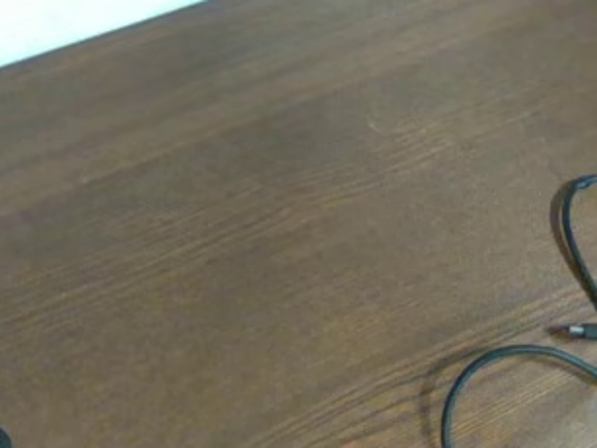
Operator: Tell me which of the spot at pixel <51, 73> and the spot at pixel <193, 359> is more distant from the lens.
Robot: The spot at pixel <51, 73>, it's more distant.
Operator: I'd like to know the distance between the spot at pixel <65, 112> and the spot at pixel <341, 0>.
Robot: Best guess: 0.270 m.
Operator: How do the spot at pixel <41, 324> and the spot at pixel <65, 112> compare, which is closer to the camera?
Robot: Should be the spot at pixel <41, 324>.
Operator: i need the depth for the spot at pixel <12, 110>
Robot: I'd estimate 0.542 m.
